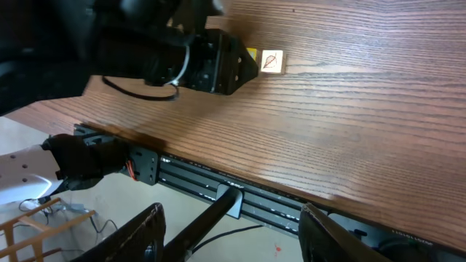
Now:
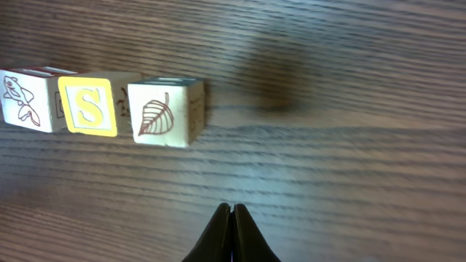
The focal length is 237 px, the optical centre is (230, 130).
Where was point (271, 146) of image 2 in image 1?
[311, 81]
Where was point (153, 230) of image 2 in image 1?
[252, 125]
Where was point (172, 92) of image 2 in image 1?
[278, 52]
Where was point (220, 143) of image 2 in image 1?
[290, 80]
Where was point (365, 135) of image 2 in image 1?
[349, 75]
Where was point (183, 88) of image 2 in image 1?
[281, 51]
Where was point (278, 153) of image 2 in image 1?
[313, 84]
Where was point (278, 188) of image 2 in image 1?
[313, 101]
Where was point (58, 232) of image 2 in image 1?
[204, 128]
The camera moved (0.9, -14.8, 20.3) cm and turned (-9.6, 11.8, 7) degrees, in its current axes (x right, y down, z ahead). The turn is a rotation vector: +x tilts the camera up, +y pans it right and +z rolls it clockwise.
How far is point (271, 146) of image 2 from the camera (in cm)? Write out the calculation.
In image 1: (311, 81)
Lens distortion: small
Corrected for the turn = (311, 81) rotated by (9.6, -11.8, -7) degrees = (253, 34)
Parallax in y = 34 − 146 = -112 px
Pixels from centre = 34 − 130 = -96 px
Depth = (focal length × move down − pixels from centre × move ahead) / parallax = (237 × (-14.8) − (-96) × 20.3) / (-112) = (-3507.6 − (-1948.8)) / (-112) = -1558.8 / (-112) = 13.9 cm
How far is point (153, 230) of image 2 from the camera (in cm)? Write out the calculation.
In image 1: (252, 125)
Lens distortion: small
Corrected for the turn = (252, 125) rotated by (9.6, -11.8, -7) degrees = (200, 85)
Parallax in y = 85 − 230 = -145 px
Pixels from centre = 85 − 130 = -45 px
Depth = (focal length × move down − pixels from centre × move ahead) / parallax = (237 × (-14.8) − (-45) × 20.3) / (-145) = (-3507.6 − (-913.5)) / (-145) = -2594.1 / (-145) = 17.9 cm
